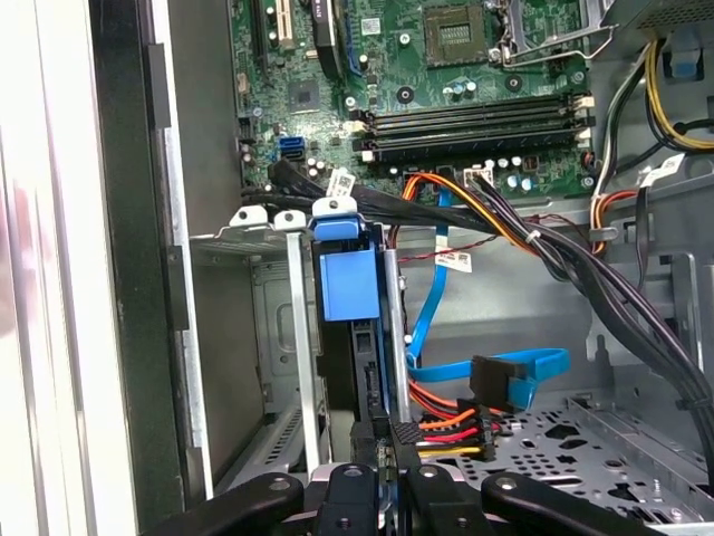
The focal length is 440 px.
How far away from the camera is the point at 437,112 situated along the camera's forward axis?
0.30 meters

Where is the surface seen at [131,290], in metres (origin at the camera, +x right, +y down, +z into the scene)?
(-0.081, 0.007, 0.160)

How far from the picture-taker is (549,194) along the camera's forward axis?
0.31m

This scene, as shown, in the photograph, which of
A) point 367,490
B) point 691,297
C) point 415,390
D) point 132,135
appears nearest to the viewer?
point 367,490

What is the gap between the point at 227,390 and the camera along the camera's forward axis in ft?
0.80

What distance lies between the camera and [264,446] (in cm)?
25.0

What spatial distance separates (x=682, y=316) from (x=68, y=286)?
1.367ft

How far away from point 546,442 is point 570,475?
1.68 inches

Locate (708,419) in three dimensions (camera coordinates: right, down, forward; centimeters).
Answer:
(14.9, 6.2, 18.4)

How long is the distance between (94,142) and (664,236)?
396mm

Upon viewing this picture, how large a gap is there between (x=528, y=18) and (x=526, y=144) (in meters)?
0.09

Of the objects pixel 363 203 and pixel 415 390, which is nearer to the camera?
pixel 415 390

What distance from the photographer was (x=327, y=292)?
0.562 feet

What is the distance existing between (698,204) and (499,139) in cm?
11.9

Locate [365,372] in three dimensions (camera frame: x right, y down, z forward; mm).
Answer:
(4, 40, 177)

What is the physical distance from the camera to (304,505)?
4.10 inches

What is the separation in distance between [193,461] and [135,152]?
0.384 ft

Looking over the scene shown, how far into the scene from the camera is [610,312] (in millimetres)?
205

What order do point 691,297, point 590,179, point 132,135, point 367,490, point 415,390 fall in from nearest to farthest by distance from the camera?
point 367,490, point 132,135, point 415,390, point 691,297, point 590,179

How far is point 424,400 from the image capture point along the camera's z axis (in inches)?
7.46

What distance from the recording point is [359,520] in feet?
0.29

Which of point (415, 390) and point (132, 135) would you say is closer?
point (132, 135)

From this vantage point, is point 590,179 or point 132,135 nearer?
point 132,135
